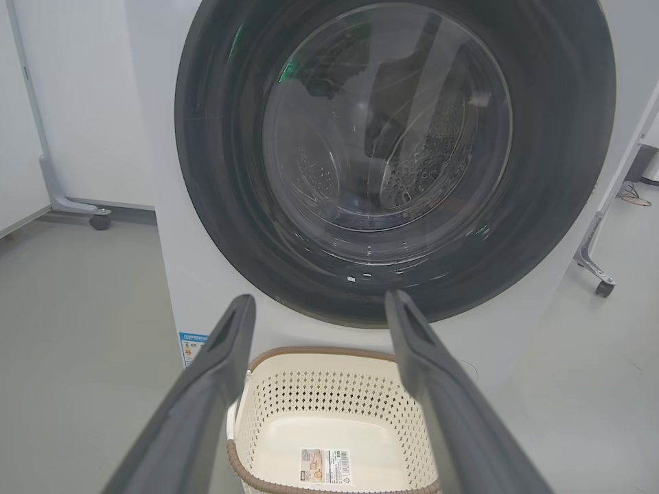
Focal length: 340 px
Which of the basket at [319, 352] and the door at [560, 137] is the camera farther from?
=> the basket
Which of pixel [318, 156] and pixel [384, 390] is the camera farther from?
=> pixel [384, 390]
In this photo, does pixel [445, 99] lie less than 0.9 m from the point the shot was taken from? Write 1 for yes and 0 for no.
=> 1
